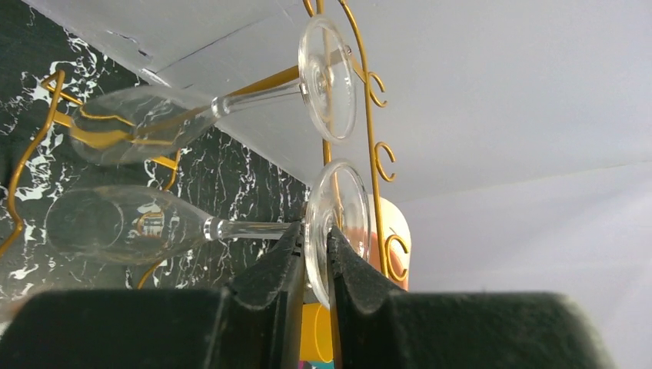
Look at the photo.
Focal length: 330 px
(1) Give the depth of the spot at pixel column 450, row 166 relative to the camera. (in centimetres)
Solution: About 85.8 centimetres.
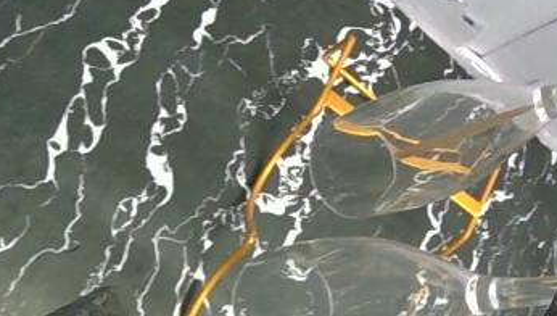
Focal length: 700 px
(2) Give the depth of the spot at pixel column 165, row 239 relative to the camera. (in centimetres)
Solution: About 44.5 centimetres.
